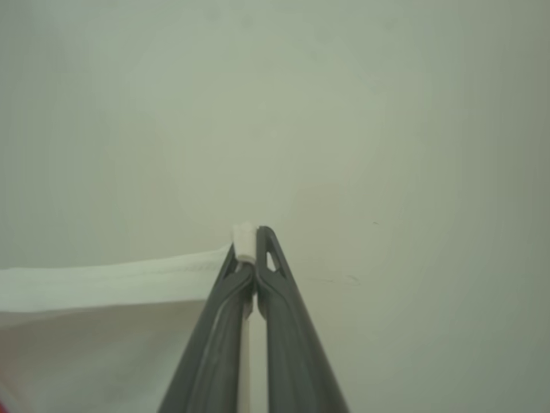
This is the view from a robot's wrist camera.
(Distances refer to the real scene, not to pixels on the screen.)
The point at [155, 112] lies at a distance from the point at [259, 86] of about 19.8 centimetres.
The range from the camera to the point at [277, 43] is 55.3 centimetres.
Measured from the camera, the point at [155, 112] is 52.9 centimetres away.
